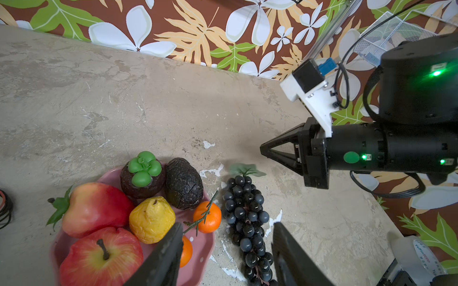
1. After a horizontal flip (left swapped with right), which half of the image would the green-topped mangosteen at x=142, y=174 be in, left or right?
right
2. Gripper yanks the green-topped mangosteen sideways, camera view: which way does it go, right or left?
right
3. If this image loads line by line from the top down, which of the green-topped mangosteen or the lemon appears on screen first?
the green-topped mangosteen
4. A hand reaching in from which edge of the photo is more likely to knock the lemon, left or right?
left
